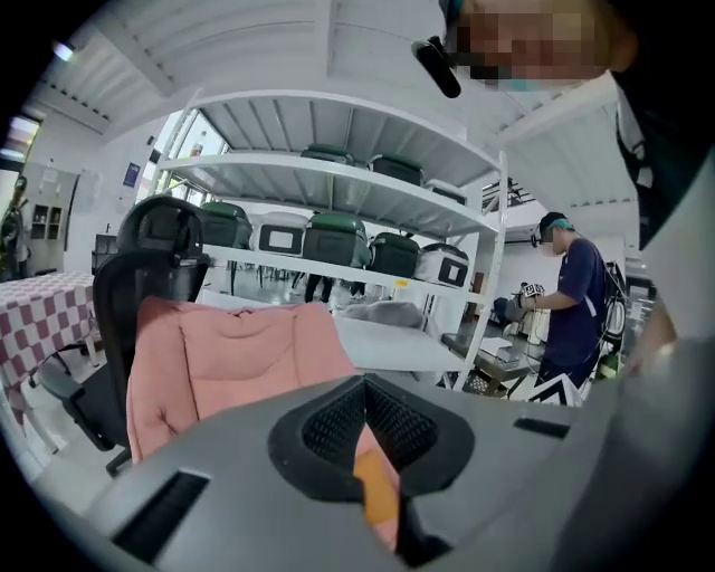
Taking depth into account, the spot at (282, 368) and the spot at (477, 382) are 1.461 m apart.
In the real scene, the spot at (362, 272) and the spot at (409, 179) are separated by 0.550 m, point to point.
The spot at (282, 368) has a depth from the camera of 0.517 m.
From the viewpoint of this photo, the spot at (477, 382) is 1.110 m away.
